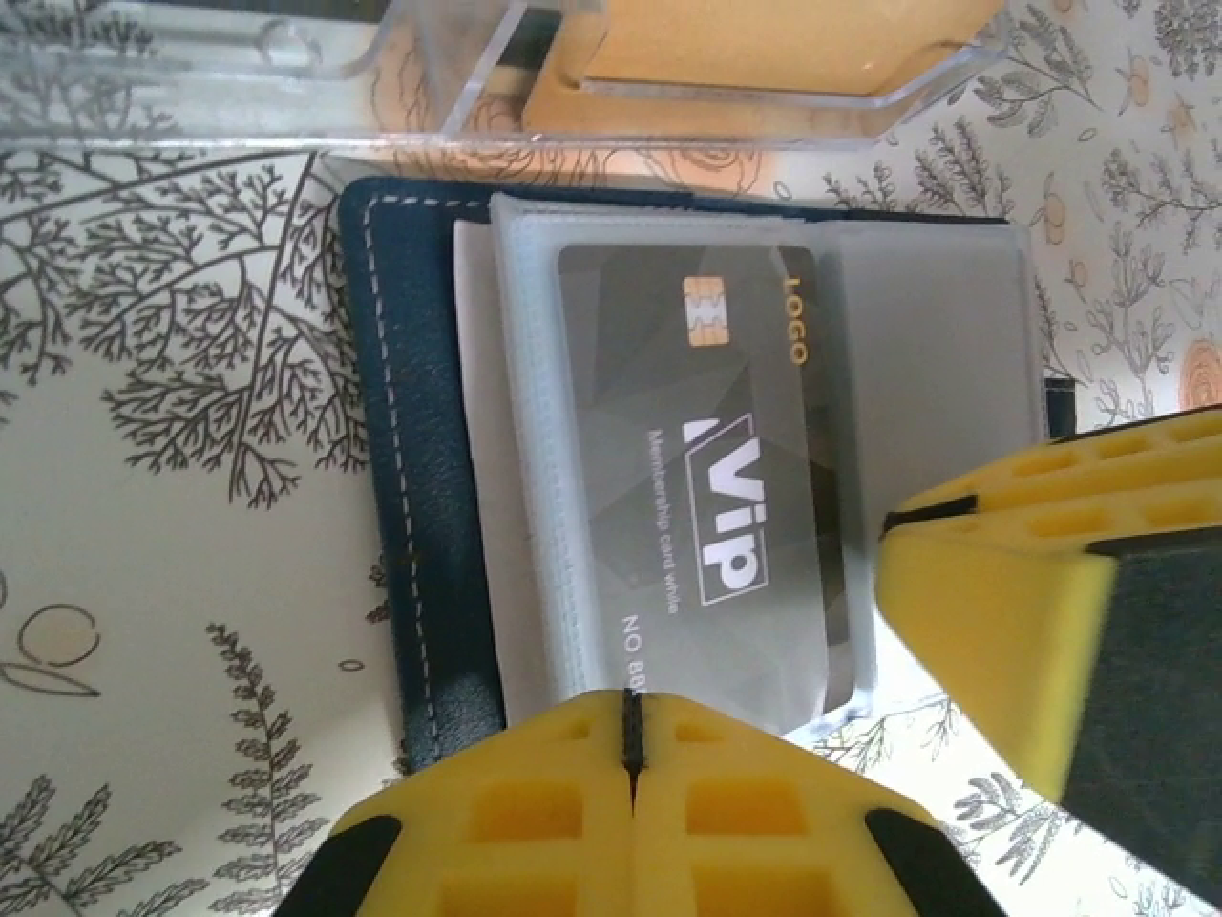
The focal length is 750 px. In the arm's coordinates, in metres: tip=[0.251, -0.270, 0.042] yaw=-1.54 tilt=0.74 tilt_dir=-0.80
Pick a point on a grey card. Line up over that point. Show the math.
Grey card: at (707, 459)
Spot straight below the gripper: (560, 696)
Gap right in the image ≈ 0.025 m
Gap up in the image ≈ 0.035 m
Image right, in the arm's axes = (cos(yaw), sin(yaw)) = (cos(-1.54), sin(-1.54)) = (0.031, -1.000)
Image up, in the arm's axes = (-sin(yaw), cos(yaw)) = (1.000, 0.031)
Move = gap right × image right + gap up × image up = 0.025 × (0.031, -1.000) + 0.035 × (1.000, 0.031) = (0.036, -0.024) m
Goal = tip + move = (0.251, -0.270) + (0.036, -0.024) = (0.287, -0.294) m
Length of the move = √(0.036² + (-0.024)²) = 0.043 m
Lined up before moving (within 0.02 m)? 0.043 ≥ 0.02, so no
